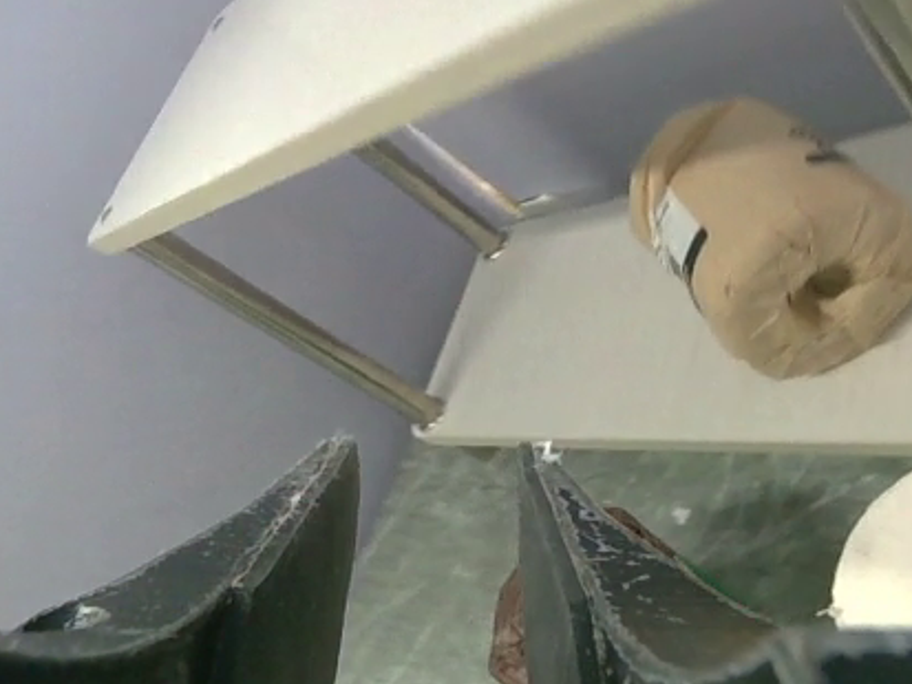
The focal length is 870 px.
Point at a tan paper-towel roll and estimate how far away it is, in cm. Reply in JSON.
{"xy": [798, 257], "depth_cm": 39.0}
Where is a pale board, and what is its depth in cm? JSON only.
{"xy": [577, 345], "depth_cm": 59.7}
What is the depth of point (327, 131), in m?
0.32
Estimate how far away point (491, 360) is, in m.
0.66
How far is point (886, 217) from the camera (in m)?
0.39
